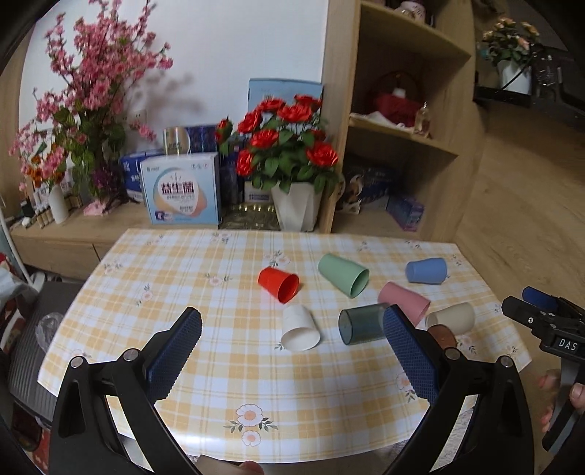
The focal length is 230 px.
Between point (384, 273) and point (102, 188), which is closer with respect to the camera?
point (384, 273)

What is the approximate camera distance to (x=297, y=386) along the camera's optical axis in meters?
0.30

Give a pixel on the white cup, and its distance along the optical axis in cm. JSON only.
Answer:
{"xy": [300, 328], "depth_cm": 33.5}

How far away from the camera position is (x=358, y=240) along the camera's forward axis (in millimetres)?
685

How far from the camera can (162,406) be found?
234 millimetres

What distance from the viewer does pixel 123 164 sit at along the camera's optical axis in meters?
0.75

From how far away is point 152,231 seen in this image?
62.9 cm

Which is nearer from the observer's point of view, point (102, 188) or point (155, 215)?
point (155, 215)

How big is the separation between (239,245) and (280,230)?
0.574 ft

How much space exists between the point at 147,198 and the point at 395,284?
0.79m

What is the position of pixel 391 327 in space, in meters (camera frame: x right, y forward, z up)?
(0.050, 0.099, -0.042)

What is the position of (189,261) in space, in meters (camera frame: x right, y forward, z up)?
(-0.260, 0.530, -0.048)

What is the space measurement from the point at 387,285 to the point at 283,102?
501 mm

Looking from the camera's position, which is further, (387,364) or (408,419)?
(387,364)

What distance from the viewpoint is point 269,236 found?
66.0 centimetres

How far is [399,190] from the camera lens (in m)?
0.88

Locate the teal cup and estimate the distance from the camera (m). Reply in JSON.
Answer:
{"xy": [360, 324], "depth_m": 0.349}

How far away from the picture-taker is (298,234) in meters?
0.68

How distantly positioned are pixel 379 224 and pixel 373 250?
25.0 centimetres
